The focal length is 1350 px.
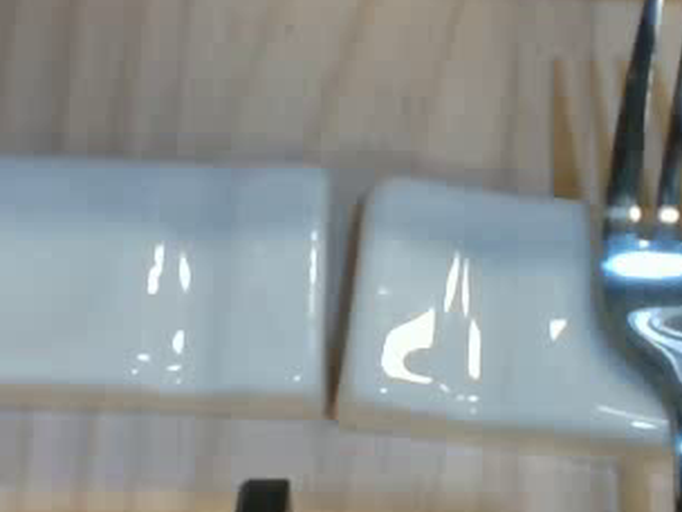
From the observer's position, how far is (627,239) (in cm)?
22.4

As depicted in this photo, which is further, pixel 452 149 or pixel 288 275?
pixel 452 149

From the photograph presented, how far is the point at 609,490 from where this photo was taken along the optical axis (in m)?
0.24

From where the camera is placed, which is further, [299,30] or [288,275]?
[299,30]

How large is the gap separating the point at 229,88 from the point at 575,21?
0.219 ft

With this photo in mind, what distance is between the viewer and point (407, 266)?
0.23m

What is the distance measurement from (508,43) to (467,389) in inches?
2.78

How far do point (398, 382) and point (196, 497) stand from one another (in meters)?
0.04

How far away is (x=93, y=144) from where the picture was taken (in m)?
0.26

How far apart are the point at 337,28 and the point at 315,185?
3.8 cm

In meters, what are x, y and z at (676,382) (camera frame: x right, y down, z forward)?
(0.055, 0.021, 0.221)

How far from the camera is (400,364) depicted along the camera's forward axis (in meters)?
0.23

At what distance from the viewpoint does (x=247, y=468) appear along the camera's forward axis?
0.794 ft

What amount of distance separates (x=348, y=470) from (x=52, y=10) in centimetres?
10.4

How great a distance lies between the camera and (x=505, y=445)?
0.24 m

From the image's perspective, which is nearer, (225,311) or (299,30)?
(225,311)

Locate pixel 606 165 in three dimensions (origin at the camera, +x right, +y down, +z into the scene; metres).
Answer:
(0.049, -0.017, 0.253)

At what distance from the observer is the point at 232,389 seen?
229 mm

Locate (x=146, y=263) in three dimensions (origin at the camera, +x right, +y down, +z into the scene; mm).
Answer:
(-33, 1, 231)

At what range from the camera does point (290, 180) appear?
0.24 meters
